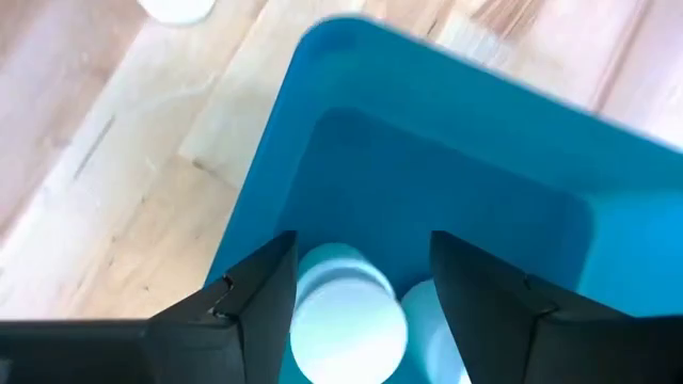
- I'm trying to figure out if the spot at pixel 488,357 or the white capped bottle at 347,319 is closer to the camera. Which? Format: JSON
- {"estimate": "spot at pixel 488,357"}
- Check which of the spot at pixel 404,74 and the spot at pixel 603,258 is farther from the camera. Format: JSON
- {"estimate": "spot at pixel 603,258"}
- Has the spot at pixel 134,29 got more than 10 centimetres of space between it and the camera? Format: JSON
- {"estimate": true}
